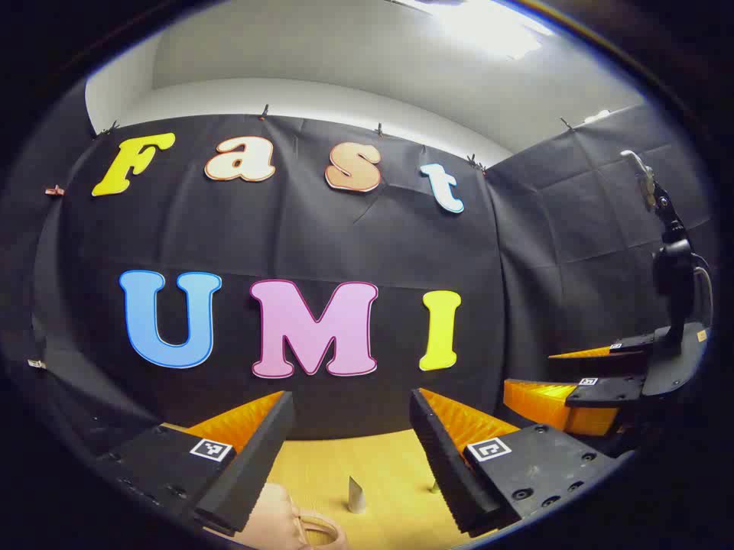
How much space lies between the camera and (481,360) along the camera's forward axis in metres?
0.828

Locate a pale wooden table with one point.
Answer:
[391,466]

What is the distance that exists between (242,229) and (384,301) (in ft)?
1.585

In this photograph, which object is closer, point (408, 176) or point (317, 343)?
point (317, 343)

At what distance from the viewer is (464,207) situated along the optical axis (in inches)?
37.38

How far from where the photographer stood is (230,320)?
573 millimetres

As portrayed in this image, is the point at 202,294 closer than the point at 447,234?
Yes

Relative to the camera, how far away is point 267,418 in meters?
0.096

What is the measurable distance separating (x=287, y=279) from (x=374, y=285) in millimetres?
255

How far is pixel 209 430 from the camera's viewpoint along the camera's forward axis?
72 millimetres

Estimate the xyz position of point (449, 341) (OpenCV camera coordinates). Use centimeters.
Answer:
(29.0, 25.7, 78.5)

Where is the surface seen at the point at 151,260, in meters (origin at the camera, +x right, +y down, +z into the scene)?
(-0.616, -0.052, 0.501)

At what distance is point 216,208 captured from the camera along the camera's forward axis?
0.597 m

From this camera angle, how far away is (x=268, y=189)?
25.95 inches

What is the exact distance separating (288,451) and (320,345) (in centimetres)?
40.8

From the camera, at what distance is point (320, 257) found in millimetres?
681

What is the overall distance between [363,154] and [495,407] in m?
1.300
